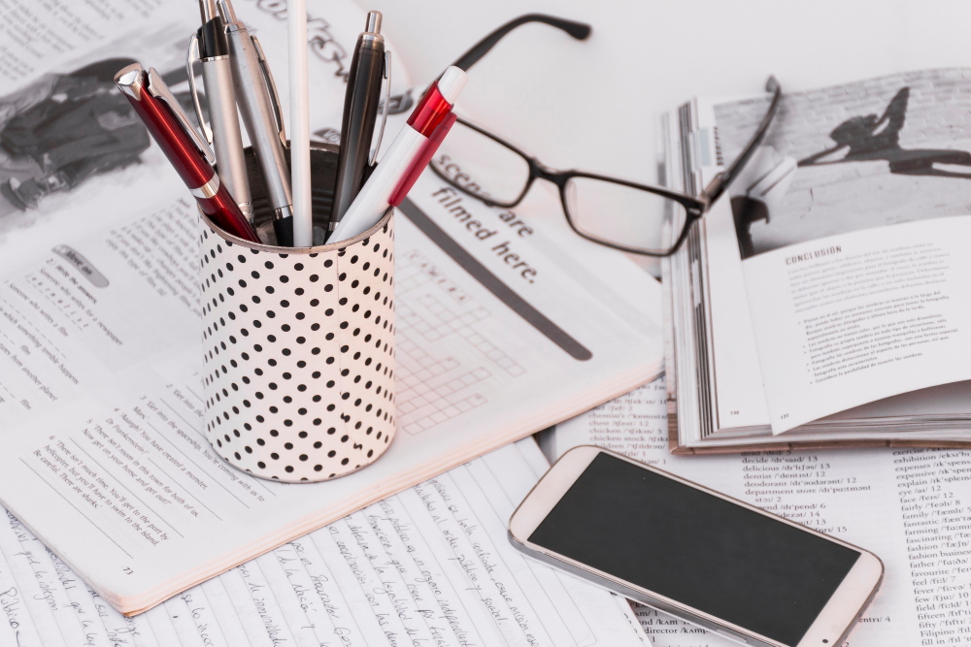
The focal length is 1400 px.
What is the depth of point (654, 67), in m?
0.76
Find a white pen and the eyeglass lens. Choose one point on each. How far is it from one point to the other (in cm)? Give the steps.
White pen: pixel (400, 155), depth ≈ 47.9 cm
Eyeglass lens: pixel (623, 214), depth ≈ 71.9 cm
Offset in the image plane ≈ 10.0 cm
Depth offset = 71.9 − 47.9 = 24.0 cm
Total distance = √(offset in the image plane² + depth offset²) = √(10.0² + 24.0²) = 26.0 cm
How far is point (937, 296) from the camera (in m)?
0.57
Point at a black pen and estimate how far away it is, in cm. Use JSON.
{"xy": [359, 116], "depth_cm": 50.4}
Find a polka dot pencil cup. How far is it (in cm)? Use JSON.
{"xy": [298, 345], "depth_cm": 50.0}
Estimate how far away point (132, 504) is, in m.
0.53
